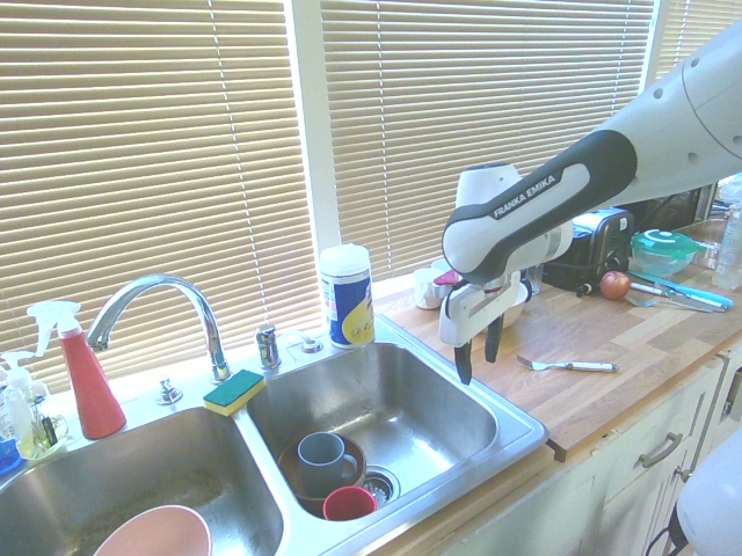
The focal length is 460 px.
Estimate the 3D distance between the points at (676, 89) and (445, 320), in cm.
39.5
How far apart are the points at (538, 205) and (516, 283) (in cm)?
33.6
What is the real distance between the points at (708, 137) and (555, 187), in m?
0.123
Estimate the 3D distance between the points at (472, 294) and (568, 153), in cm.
28.6
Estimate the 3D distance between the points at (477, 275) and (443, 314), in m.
0.138
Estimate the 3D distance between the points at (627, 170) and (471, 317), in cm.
33.4
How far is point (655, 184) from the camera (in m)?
0.408
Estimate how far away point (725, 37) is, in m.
0.355
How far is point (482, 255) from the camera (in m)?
0.533
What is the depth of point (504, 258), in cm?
53.2
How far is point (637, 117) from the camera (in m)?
0.402
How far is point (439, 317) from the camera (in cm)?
68.2
